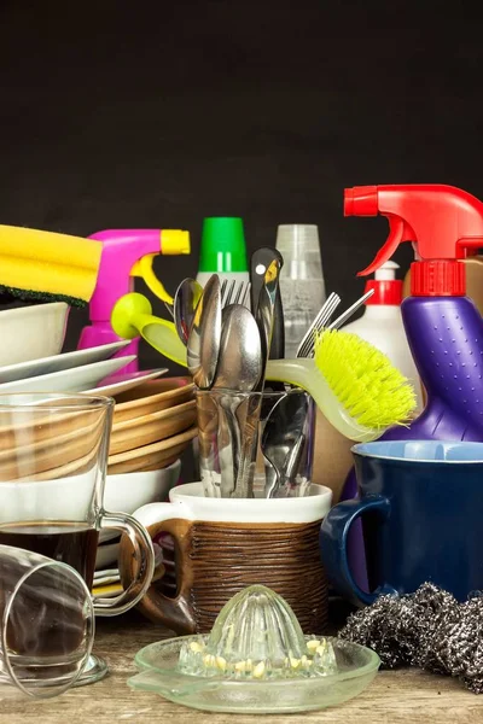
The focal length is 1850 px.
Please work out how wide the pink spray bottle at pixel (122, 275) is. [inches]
roughly 4.4 in
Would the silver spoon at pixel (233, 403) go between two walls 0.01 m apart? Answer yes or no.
no
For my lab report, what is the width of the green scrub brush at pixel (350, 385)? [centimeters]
roughly 6.1 cm
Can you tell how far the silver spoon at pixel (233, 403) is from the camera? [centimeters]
roughly 124.4 cm
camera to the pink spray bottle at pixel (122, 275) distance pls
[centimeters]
roughly 155.4 cm
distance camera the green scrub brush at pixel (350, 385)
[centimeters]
roughly 126.4 cm
